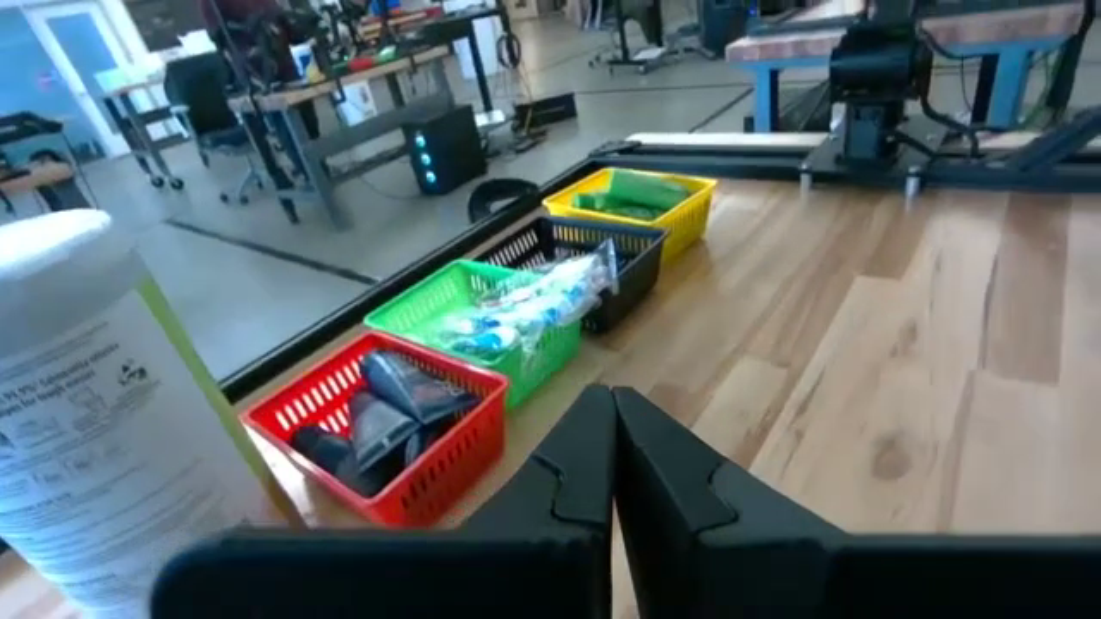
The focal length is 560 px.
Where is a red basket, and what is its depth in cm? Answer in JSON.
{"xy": [410, 504], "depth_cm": 31.1}
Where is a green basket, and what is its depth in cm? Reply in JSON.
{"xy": [449, 291], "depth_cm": 50.1}
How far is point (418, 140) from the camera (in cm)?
331.8
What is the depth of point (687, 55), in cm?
508.2
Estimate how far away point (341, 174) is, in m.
3.713
